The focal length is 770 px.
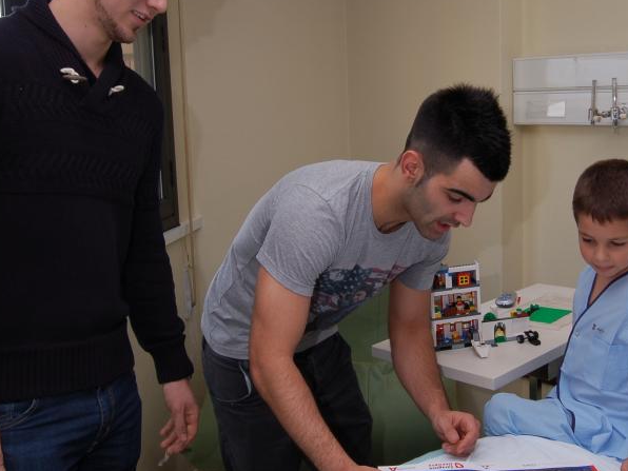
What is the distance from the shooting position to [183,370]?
4.78 ft

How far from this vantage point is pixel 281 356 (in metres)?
1.36

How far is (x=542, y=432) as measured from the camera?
1.54 meters

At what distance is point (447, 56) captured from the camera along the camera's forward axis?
9.75 ft

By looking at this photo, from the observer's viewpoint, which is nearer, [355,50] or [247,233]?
[247,233]

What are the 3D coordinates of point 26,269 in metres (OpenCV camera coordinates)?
(-0.41, 0.05, 1.14)

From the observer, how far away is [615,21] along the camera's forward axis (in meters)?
2.57

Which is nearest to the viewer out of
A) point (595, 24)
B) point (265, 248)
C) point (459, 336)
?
point (265, 248)

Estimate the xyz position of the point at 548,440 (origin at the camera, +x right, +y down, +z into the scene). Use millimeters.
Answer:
(463, 407, 1492)

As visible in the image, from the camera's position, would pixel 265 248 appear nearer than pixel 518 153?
Yes

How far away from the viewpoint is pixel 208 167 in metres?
2.83

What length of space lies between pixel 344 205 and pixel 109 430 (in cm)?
55

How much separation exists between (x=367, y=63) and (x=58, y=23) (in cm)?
224

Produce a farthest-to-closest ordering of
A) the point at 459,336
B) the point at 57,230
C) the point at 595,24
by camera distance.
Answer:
the point at 595,24, the point at 459,336, the point at 57,230

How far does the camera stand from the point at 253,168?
9.92ft

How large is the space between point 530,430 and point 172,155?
62.7 inches

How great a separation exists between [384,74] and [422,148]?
1947 millimetres

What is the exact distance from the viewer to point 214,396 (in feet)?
5.75

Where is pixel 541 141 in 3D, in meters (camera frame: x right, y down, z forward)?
(0.86, -0.36, 2.84)

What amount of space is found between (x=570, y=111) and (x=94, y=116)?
1.93 meters

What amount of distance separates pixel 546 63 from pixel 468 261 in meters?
0.83

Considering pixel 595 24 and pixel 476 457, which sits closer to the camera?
pixel 476 457

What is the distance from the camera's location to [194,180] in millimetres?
2779
